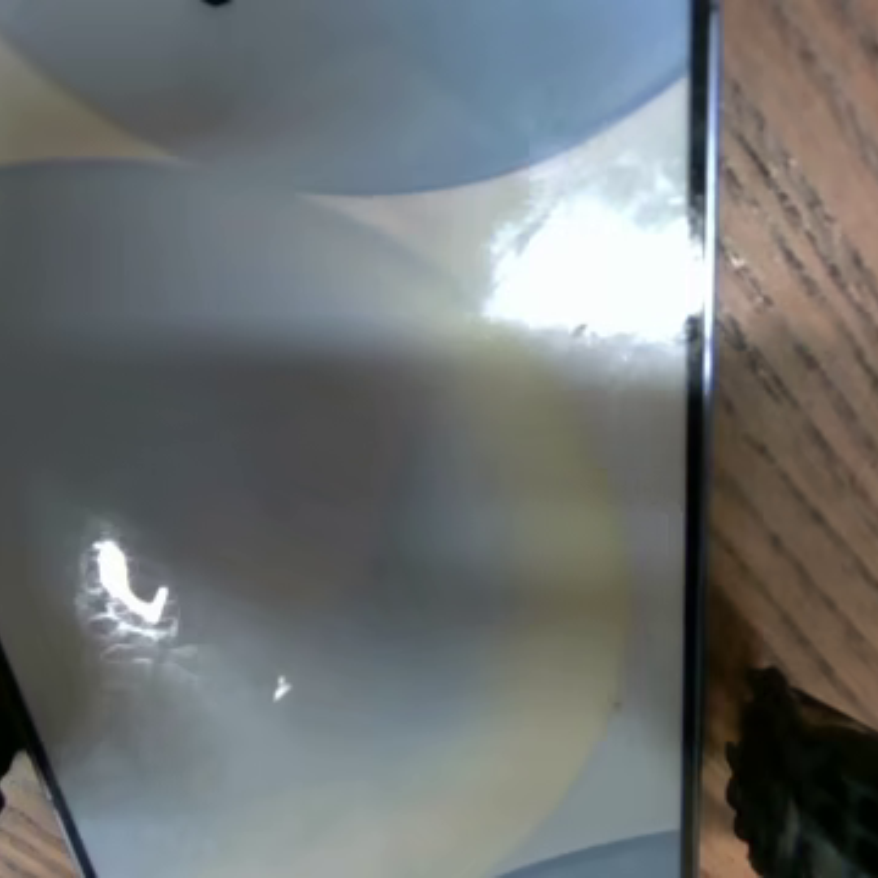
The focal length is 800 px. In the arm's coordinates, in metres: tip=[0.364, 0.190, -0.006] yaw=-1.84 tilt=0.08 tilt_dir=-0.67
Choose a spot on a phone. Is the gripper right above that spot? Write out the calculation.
Phone: pixel (267, 247)
Where the gripper would land: (367, 716)
Error right in the picture ≈ -0.009 m
Error up in the picture ≈ 0.056 m
Picture right, in the arm's axes = (cos(yaw), sin(yaw)) = (cos(-1.84), sin(-1.84)) = (-0.266, -0.964)
Picture up, in the arm's axes = (-sin(yaw), cos(yaw)) = (0.964, -0.266)
Move = error right · picture right + error up · picture up = -0.009 · (-0.266, -0.964) + 0.056 · (0.964, -0.266) = (0.056, -0.006) m
Goal = tip + move = (0.364, 0.190) + (0.056, -0.006) = (0.420, 0.184) m
Length of the move = √(0.056² + (-0.006)²) = 0.056 m
Lined up (within 0.02 m)? 0.056 ≥ 0.02, so no
